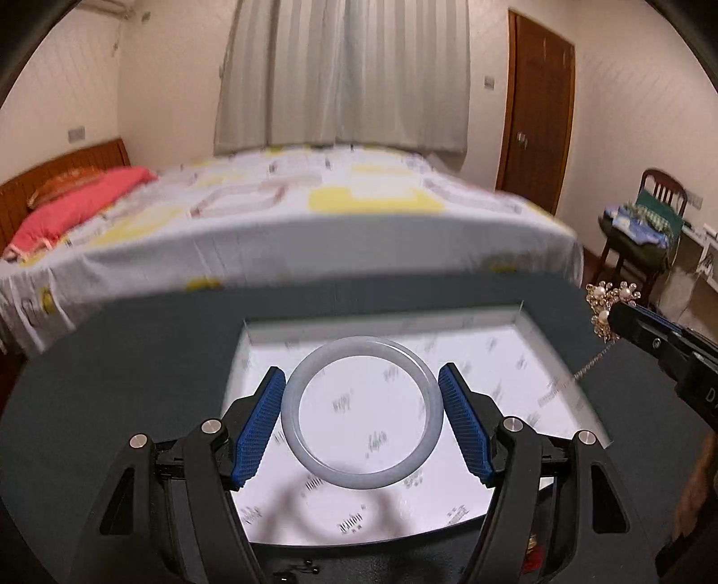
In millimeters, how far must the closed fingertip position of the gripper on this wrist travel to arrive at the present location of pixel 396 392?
128

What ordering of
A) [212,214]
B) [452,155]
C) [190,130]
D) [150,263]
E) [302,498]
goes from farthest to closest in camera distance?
1. [452,155]
2. [190,130]
3. [212,214]
4. [150,263]
5. [302,498]

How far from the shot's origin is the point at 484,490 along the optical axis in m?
0.161

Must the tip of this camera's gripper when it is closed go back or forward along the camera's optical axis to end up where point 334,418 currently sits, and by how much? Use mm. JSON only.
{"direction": "forward", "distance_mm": 89}

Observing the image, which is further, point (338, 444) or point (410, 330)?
point (410, 330)

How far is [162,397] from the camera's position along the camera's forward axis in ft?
0.723

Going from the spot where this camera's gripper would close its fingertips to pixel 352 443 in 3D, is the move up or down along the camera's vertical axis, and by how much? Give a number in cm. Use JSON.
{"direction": "down", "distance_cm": 8.0}

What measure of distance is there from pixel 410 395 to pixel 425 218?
1.026 ft

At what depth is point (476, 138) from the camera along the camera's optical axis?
5.388 feet

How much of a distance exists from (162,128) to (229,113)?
557 mm

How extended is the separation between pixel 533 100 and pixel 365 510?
2.532 meters

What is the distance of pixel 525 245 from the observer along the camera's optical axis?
49.0 cm

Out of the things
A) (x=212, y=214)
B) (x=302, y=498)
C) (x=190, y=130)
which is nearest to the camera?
(x=302, y=498)

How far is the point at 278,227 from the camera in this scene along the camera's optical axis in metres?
0.421

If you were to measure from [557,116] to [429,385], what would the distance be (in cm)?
265.6

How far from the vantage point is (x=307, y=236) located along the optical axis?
431mm

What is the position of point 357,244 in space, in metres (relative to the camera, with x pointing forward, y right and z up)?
(0.445, -0.008, 0.092)

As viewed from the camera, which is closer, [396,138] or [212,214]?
[212,214]

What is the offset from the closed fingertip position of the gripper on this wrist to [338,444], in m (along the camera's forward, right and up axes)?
(0.068, -0.019, -0.080)

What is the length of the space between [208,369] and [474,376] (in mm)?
283

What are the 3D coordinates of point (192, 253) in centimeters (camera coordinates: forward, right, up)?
(41.0, -29.7, 8.2)

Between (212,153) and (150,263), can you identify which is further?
(212,153)

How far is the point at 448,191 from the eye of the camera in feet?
2.062

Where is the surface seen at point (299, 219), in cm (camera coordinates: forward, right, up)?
(42.3, -10.2, 13.1)

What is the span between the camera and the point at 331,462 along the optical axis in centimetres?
18.6

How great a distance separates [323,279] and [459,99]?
179.4 cm

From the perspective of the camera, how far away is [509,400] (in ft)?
0.755
